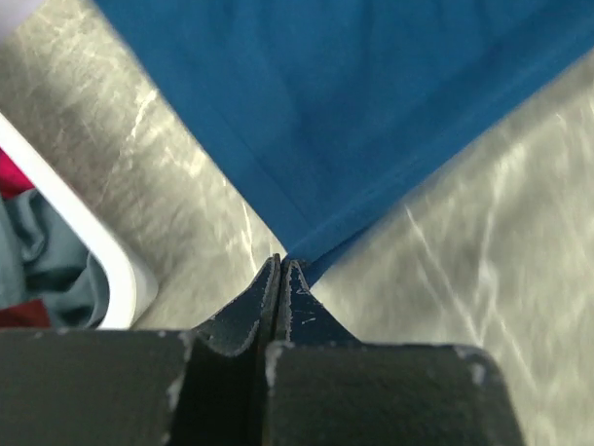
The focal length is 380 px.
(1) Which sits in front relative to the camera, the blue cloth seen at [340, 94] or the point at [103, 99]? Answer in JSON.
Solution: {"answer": "blue cloth seen at [340, 94]"}
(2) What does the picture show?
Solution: A dark gripper is at the corner of a blue cloth on a grey marbled surface, beside a white-rimmed container holding red and grey-green fabric.
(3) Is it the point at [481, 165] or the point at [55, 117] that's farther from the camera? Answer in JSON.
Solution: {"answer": "point at [55, 117]"}
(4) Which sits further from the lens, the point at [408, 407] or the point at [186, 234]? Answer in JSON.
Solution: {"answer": "point at [186, 234]"}
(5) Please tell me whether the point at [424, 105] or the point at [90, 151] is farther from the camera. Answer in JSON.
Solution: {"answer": "point at [90, 151]"}
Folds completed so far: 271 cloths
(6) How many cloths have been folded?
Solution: 271 cloths
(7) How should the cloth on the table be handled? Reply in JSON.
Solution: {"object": "blue cloth", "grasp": "pinch a corner", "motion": "lift slowly", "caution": "avoid snagging or dragging it"}
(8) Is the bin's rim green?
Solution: No, the rim is white.
